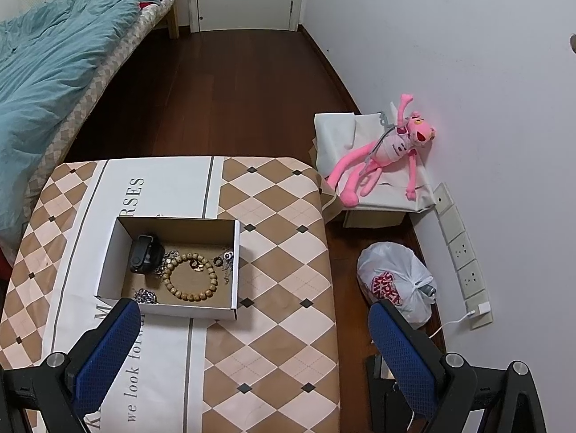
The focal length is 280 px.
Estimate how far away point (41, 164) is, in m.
0.514
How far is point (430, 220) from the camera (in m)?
0.764
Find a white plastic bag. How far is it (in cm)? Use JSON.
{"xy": [394, 278], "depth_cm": 67.7}
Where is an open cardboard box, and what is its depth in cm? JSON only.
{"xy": [112, 250], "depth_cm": 34.3}
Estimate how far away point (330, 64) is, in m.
1.503
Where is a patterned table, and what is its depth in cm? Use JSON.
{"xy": [278, 276], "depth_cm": 39.4}
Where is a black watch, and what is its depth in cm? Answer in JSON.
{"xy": [144, 255], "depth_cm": 34.5}
